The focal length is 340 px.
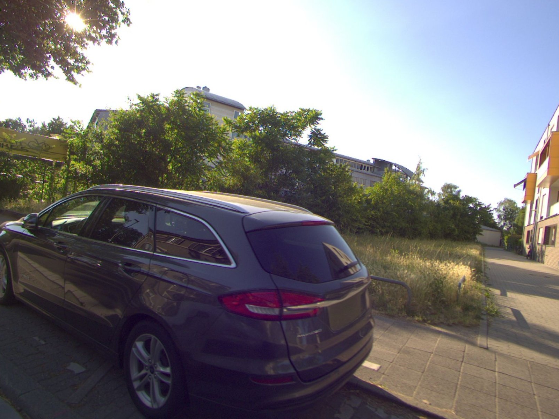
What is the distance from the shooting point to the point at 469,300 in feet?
21.5

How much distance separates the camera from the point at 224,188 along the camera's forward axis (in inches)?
952

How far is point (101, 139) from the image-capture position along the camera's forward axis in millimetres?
17392

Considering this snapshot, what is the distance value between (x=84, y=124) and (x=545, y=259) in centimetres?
3290

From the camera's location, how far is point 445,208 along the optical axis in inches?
2267

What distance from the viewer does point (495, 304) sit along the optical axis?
6385 mm

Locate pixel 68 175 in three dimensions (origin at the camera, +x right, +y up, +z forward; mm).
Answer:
(-10574, 1614, 17333)

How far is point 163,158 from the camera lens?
751 inches

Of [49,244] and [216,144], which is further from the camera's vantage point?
[216,144]

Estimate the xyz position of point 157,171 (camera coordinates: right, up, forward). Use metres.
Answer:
(-7.05, 2.10, 19.95)

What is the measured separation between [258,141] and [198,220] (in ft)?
68.9

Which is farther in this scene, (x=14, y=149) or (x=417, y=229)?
(x=417, y=229)

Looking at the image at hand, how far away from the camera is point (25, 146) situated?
1688cm

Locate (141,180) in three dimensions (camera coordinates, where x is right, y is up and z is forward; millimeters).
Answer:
(-7086, 1424, 17721)

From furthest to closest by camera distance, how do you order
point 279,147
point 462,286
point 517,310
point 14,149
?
point 279,147
point 14,149
point 517,310
point 462,286

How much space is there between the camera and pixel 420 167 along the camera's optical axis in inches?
1776

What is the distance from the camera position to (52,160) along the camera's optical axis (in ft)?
58.0

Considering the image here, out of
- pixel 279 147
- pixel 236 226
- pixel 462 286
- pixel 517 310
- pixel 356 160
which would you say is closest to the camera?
pixel 236 226

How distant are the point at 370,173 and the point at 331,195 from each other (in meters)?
43.5

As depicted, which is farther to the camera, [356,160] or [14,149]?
[356,160]

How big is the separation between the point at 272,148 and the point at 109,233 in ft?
69.1

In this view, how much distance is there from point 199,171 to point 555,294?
1598 centimetres

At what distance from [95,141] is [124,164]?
222 cm
